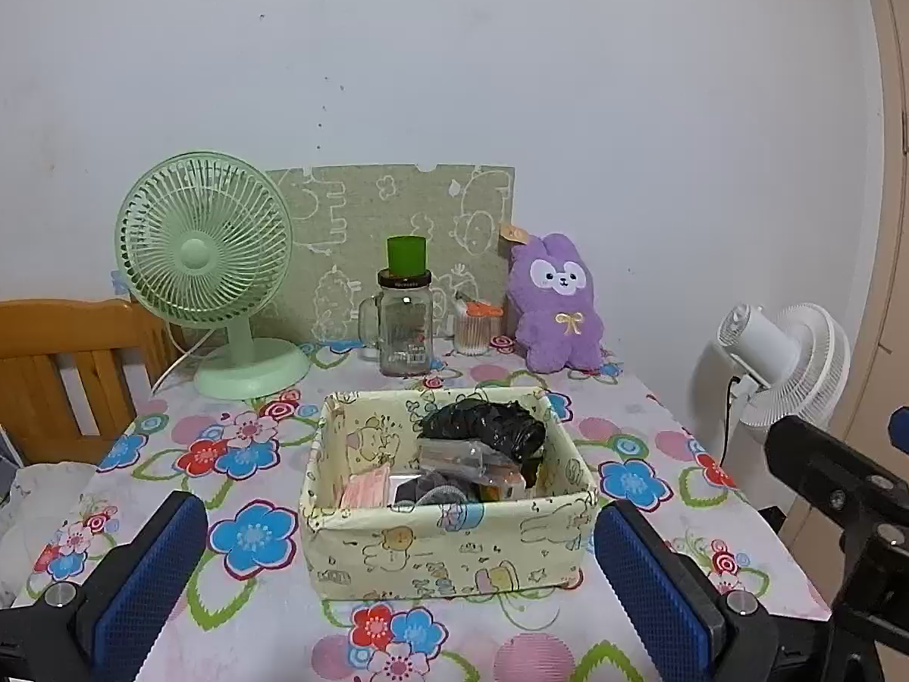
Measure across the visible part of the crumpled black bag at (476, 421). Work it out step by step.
Real span ≈ 8.9 cm
Opposite edges: (437, 410), (544, 441)
Apparent span = sqrt((544 - 437)^2 + (441 - 410)^2) = 111 px
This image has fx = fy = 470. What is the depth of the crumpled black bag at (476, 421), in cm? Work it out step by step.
Depth = focal length * real span / apparent span = 470 * 8.9 / 111 = 37.7 cm
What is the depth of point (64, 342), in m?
0.711
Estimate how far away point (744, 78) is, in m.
0.592
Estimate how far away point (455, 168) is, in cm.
67.6
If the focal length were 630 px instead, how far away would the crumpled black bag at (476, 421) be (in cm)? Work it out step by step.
Depth = focal length * real span / apparent span = 630 * 8.9 / 111 = 50.5 cm
